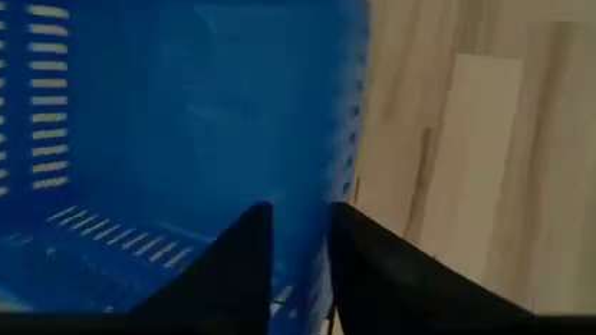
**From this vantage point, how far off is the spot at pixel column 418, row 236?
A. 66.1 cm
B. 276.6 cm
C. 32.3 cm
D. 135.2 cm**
C.

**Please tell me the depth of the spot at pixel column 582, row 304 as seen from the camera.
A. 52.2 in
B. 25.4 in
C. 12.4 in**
C.

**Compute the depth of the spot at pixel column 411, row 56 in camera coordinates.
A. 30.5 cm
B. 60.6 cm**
A.

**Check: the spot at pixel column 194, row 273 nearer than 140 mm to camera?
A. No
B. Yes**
B.

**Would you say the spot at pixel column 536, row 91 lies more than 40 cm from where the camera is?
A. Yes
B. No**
B.

